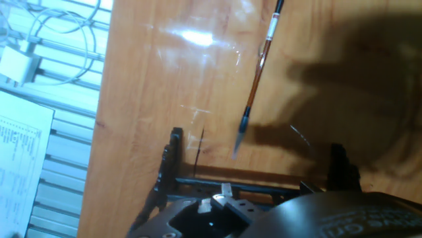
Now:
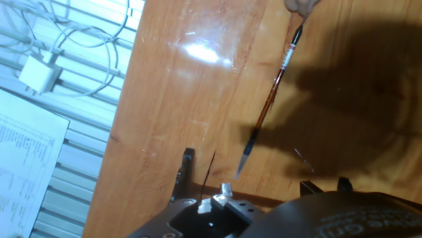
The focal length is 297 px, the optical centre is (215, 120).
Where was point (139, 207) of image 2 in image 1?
[132, 193]
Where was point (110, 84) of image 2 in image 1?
[90, 69]
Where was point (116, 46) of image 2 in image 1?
[93, 29]
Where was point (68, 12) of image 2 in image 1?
[40, 0]
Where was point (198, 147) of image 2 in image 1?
[185, 125]
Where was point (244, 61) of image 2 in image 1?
[223, 32]
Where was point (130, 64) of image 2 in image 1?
[108, 46]
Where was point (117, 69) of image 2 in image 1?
[95, 53]
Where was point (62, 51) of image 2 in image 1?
[41, 40]
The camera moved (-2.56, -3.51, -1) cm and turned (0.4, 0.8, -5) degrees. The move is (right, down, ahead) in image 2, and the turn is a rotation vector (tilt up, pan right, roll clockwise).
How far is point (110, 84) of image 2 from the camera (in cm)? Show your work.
Same point in image 1: (90, 69)
Lens distortion: small
Corrected for the turn = (90, 69) rotated by (-0.4, -0.8, 5) degrees = (90, 60)
Disparity in y = 60 - 84 = -24 px
Pixels from centre = 60 - 120 = -60 px
Depth = (focal length * move down - pixels from centre * move ahead) / disparity = (297 * (-3.51) - (-60) * (-1)) / (-24) = (-1042.47 - 60) / (-24) = -1102.47 / (-24) = 45.9 cm
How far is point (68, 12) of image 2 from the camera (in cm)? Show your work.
Same point in image 1: (40, 0)
Lens distortion: small
Corrected for the turn = (40, 0) rotated by (-0.4, -0.8, 5) degrees = (46, -14)
Disparity in y = -14 - 12 = -26 px
Pixels from centre = -14 - 120 = -134 px
Depth = (focal length * move down - pixels from centre * move ahead) / disparity = (297 * (-3.51) - (-134) * (-1)) / (-26) = (-1042.47 - 134) / (-26) = -1176.47 / (-26) = 45.2 cm
